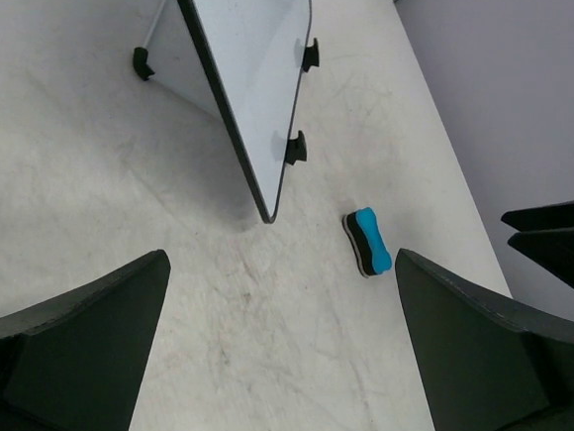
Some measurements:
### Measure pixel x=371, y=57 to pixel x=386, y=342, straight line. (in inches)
17.7

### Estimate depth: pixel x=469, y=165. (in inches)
31.2

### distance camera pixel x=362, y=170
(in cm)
48.9

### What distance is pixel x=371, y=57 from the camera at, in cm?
63.0

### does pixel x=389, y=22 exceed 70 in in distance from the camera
no

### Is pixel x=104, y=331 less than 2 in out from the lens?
no

